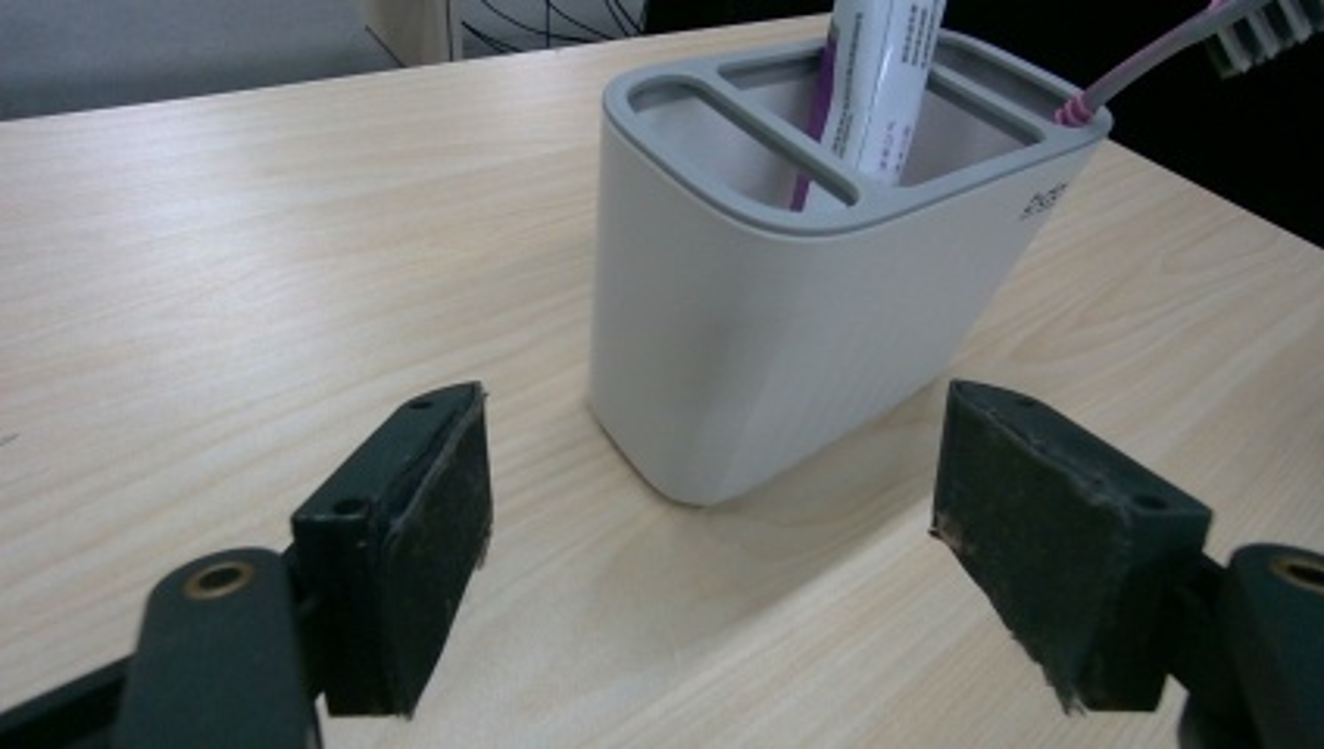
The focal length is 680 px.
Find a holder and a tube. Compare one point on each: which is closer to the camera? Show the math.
Holder: at (797, 294), depth ≈ 15.1 cm
Tube: at (885, 79), depth ≈ 19.4 cm
Depths: 15.1 < 19.4
Answer: holder
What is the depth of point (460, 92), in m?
0.39
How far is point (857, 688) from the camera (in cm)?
18.8
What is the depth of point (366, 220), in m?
0.30
